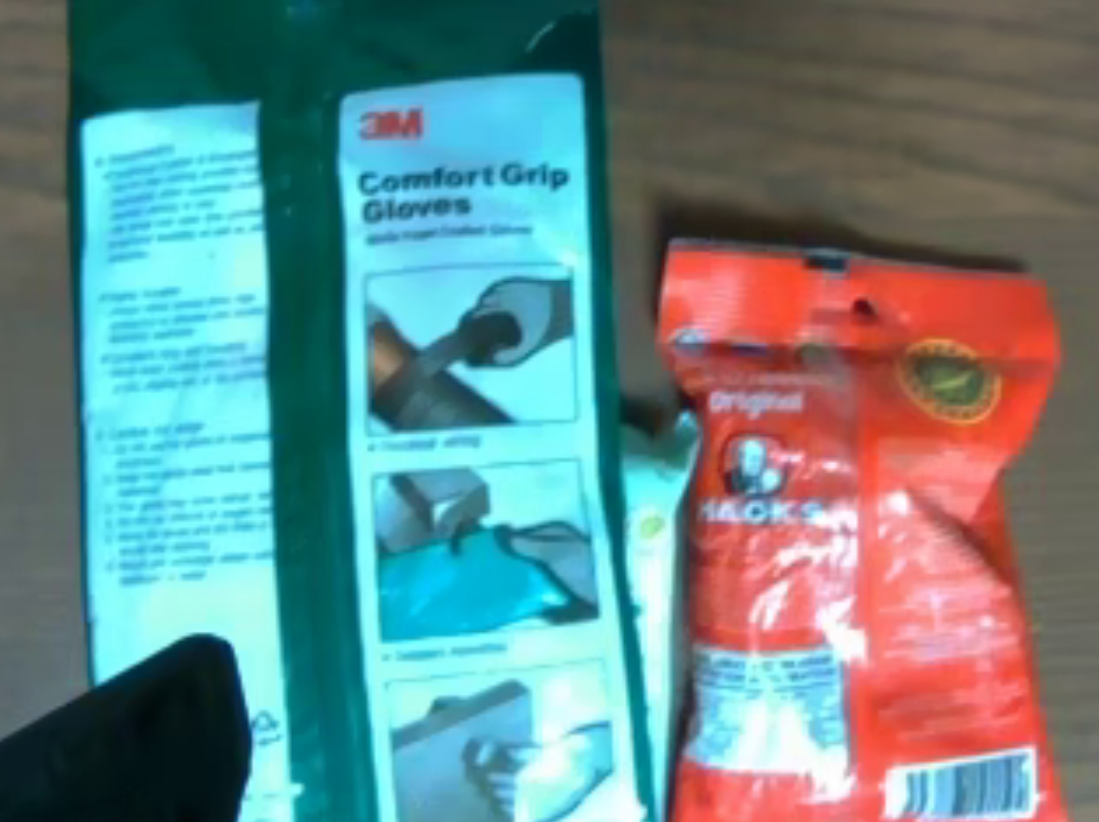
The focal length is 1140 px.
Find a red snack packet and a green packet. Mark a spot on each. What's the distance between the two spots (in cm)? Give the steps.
Red snack packet: at (862, 369), depth ≈ 30.1 cm
Green packet: at (355, 494), depth ≈ 26.7 cm
Difference in the image plane ≈ 12.6 cm
Depth difference = 30.1 - 26.7 = 3.4 cm
Straight-line distance = √(difference in the image plane² + depth difference²) = √(12.6² + 3.4²) = 13.1 cm
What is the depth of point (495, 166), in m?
0.28
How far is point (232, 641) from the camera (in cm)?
26.6
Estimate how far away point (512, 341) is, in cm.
27.2
